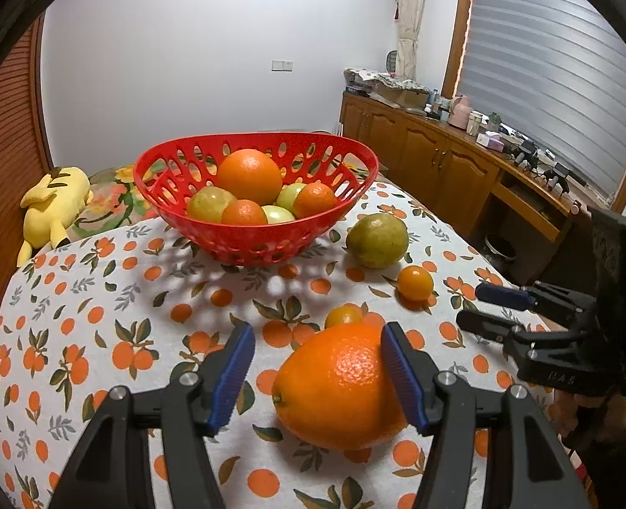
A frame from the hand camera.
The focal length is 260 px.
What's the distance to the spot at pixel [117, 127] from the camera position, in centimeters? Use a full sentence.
The camera is separated from the spot at pixel [117, 127] by 136.7 centimeters.
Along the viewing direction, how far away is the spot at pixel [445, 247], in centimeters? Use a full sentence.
Along the camera's viewing axis, the spot at pixel [445, 247] is 33.3 centimeters out.
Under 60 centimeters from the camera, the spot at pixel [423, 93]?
no
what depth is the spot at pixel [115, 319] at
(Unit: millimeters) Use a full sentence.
Relative to the camera, the spot at pixel [115, 319] sits at a depth of 190 millimeters.
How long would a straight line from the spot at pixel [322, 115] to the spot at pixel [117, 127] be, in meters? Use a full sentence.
The distance of the spot at pixel [322, 115] from the spot at pixel [117, 127] is about 1.770 meters.
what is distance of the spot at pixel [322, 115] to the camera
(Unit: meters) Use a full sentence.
Seen from the camera, the spot at pixel [322, 115] lies at a depth of 2.128 meters.
